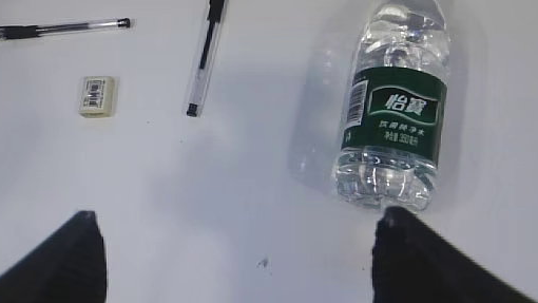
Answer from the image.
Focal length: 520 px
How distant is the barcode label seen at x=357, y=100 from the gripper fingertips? ~0.226 m
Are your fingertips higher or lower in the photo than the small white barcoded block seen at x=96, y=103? lower
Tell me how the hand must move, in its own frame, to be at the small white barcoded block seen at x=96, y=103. left: 0.105 m, down: 0.088 m and forward: 0.280 m
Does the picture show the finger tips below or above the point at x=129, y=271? above
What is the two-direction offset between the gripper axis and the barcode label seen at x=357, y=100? right: 0.082 m and down: 0.056 m
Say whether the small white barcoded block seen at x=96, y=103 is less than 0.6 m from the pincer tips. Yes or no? yes
